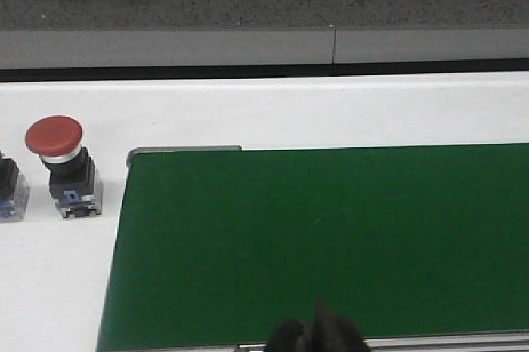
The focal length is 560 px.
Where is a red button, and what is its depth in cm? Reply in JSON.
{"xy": [53, 136], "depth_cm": 39.3}
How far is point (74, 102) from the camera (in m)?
0.529
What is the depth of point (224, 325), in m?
0.316
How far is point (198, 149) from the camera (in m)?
0.399
